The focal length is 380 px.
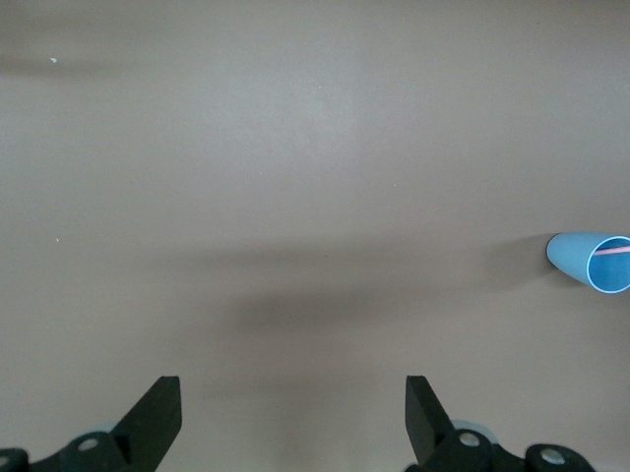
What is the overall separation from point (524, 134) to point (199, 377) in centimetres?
62.5

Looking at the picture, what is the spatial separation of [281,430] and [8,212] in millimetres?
532

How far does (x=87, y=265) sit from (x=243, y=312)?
0.242 m

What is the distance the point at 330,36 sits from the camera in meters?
0.514

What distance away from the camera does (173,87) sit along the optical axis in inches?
20.35

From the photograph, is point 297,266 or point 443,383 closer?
point 297,266

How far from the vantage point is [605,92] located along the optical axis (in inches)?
21.66

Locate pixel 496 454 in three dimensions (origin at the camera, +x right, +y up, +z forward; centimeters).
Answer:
(4.8, -5.7, 10.1)

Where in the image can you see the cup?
[590,262]

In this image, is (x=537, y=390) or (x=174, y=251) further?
(x=537, y=390)

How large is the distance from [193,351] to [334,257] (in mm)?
269

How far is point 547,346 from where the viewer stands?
2.083ft

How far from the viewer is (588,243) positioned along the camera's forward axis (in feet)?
1.711

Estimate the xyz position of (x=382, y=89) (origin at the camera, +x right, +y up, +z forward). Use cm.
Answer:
(9.0, 21.1, 53.2)

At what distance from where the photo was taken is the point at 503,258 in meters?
0.597

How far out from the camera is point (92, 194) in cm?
54.2

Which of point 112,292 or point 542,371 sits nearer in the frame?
point 112,292

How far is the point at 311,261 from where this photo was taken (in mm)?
581
